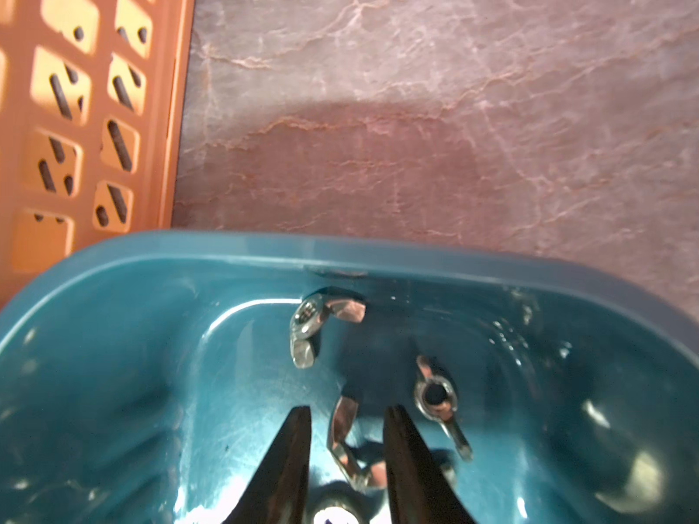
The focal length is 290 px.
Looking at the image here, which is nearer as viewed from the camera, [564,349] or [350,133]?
[564,349]

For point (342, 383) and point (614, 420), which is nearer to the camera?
point (614, 420)

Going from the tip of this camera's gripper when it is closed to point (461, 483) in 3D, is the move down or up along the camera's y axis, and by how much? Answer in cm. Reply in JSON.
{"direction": "down", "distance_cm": 2.7}

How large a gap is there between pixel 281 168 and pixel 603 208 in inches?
4.97

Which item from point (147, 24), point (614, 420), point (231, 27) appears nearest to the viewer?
point (614, 420)

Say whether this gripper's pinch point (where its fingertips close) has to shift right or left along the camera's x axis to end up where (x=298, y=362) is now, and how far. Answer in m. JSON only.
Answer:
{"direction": "left", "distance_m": 0.018}

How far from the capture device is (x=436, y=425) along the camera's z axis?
112 millimetres

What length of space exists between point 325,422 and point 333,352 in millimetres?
25

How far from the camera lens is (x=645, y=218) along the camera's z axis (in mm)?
112

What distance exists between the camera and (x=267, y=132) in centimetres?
12.3

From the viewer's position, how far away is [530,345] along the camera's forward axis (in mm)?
105

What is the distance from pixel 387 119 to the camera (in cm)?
12.0

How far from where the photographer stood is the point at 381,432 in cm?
11.4

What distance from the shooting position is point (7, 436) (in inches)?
2.59

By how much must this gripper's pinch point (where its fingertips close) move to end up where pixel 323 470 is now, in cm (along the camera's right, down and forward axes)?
(-0.8, 2.6, 1.9)

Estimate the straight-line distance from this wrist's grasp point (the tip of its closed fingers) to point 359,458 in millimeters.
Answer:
28

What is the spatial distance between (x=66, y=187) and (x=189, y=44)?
0.268ft

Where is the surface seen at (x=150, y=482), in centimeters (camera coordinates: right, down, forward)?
(-7.4, 7.7, 10.9)

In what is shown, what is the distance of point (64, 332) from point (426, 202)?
11.6 centimetres

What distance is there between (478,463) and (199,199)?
147 mm

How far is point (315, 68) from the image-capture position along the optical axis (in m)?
0.123

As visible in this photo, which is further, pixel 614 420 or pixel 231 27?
pixel 231 27

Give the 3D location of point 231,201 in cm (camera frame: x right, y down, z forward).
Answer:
(-5.0, -2.4, 12.3)

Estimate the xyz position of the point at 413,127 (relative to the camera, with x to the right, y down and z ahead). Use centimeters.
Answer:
(2.6, -5.1, 11.9)

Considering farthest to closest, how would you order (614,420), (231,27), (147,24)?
(231,27)
(147,24)
(614,420)

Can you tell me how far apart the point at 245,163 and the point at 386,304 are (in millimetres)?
80

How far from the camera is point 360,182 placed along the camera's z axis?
120 millimetres
